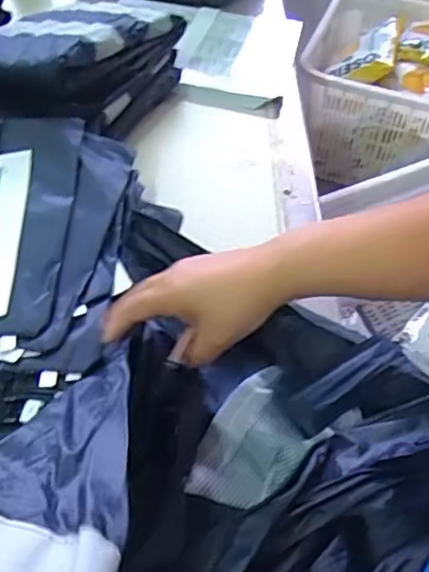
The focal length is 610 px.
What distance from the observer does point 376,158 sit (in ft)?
6.480

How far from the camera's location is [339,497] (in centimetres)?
44.0

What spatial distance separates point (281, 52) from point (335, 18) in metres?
1.314

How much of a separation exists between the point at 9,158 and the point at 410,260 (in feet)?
1.421

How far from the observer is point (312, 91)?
1801mm

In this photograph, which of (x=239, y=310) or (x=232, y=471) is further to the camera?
(x=232, y=471)

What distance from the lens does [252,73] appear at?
0.938 metres

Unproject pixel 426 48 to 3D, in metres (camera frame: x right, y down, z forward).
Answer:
(0.720, -0.807, 2.045)

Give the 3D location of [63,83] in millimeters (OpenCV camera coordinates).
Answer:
(-163, -218, 653)

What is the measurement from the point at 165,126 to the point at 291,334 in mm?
371

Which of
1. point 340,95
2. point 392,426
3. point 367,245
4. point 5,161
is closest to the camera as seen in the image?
point 367,245

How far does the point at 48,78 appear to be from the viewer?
0.647 metres

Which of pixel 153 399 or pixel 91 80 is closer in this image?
pixel 153 399

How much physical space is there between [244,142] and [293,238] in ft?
1.269

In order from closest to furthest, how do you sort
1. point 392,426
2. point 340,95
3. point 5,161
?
point 392,426 < point 5,161 < point 340,95

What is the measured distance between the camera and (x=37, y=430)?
36.1 centimetres

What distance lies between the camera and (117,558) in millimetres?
285

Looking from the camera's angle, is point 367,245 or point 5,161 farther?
point 5,161

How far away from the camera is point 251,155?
778mm

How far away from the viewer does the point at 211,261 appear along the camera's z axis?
18.13 inches

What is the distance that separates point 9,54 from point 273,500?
0.544 metres

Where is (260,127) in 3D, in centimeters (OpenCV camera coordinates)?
(6.3, -21.5, 82.1)

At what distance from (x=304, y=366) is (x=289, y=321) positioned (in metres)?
0.047
